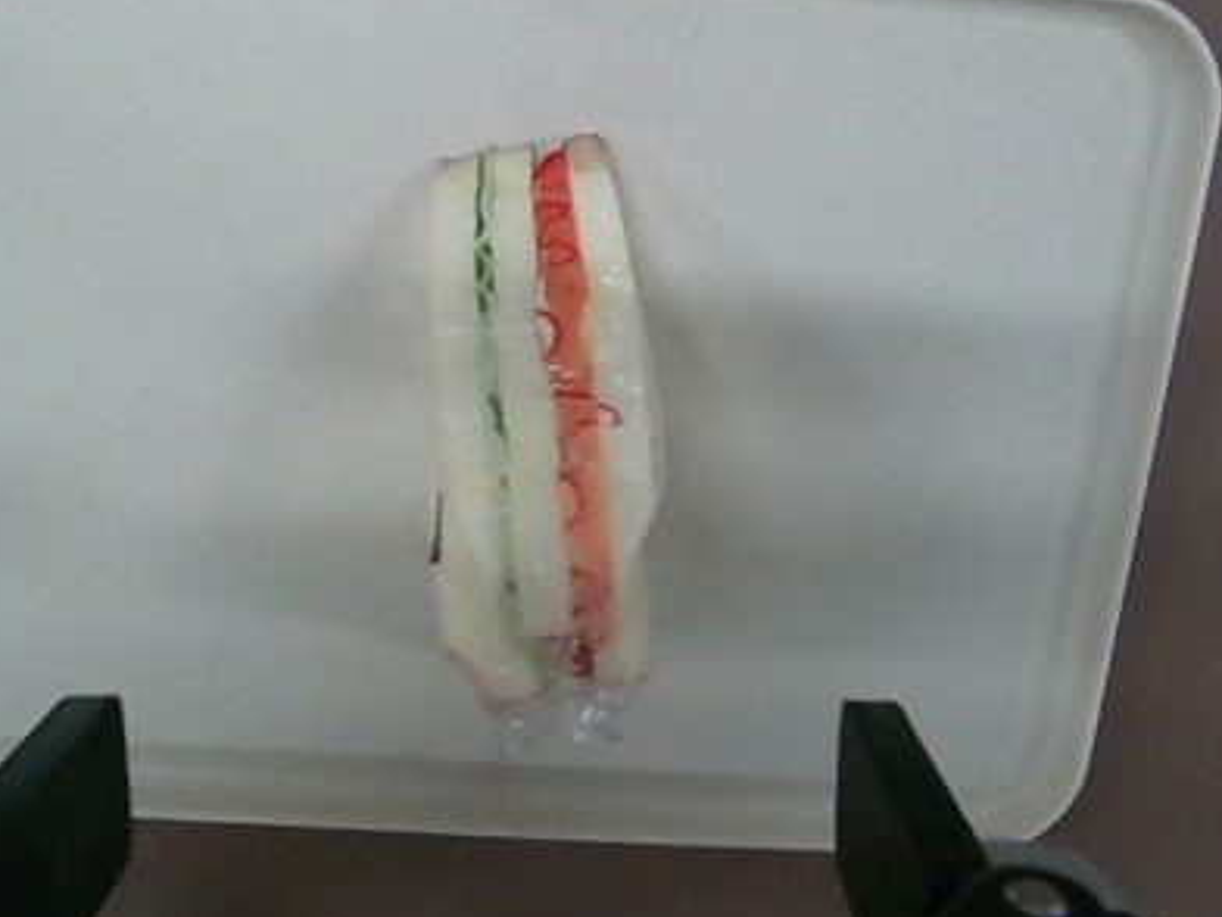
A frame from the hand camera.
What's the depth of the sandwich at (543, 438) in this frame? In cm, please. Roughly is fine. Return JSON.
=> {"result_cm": 28}
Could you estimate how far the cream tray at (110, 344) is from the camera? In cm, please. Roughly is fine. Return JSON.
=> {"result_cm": 34}
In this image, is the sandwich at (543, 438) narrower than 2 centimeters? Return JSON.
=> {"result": false}
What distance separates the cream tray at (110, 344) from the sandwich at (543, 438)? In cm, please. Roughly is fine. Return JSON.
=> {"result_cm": 14}
